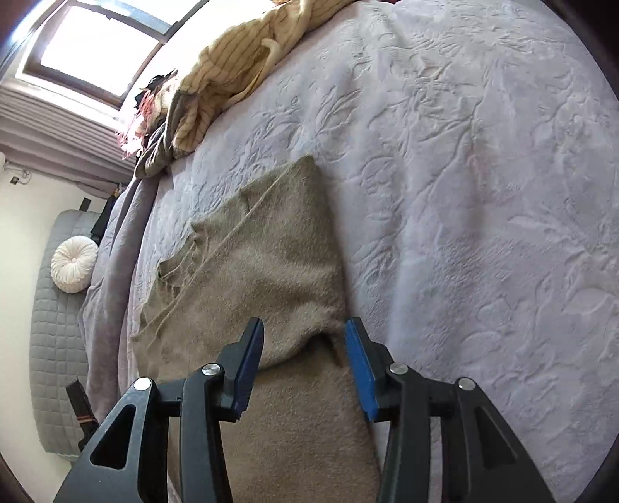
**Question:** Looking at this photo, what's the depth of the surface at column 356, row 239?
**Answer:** Roughly 6.7 inches from the viewpoint.

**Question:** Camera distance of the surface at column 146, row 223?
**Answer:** Looks like 22.3 inches.

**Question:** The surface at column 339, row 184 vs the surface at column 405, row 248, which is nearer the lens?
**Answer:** I'd say the surface at column 405, row 248.

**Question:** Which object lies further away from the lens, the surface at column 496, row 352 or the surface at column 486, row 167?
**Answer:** That's the surface at column 486, row 167.

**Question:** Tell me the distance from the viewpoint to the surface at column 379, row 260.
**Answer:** It's about 6.2 inches away.

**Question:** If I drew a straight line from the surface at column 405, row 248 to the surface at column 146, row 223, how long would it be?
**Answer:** Looks like 26.7 inches.

